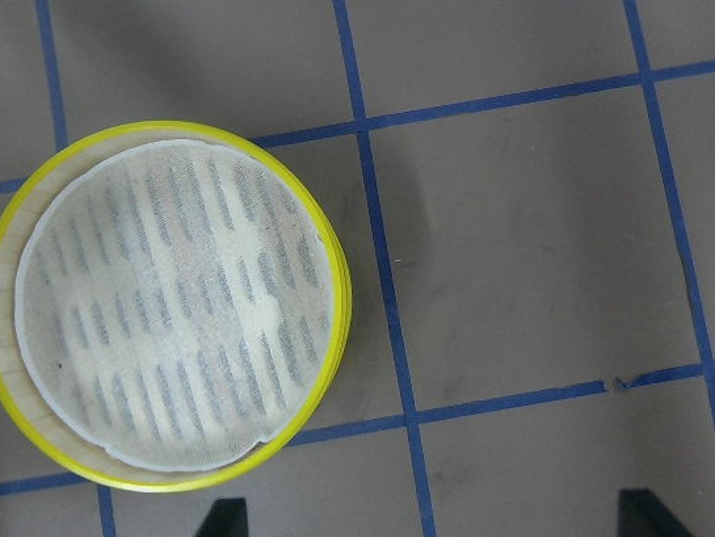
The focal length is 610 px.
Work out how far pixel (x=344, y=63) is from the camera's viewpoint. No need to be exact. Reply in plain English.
Depth: 50 centimetres.
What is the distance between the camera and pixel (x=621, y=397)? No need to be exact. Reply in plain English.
Depth: 46 centimetres.
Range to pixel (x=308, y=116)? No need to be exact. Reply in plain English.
Maybe 50 centimetres.
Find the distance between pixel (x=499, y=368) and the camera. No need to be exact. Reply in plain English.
Pixel (x=499, y=368) sits about 47 centimetres away.
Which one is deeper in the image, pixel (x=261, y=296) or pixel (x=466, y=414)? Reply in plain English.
Pixel (x=466, y=414), I'd say.
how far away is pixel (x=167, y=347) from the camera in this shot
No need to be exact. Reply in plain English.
The depth is 40 centimetres.
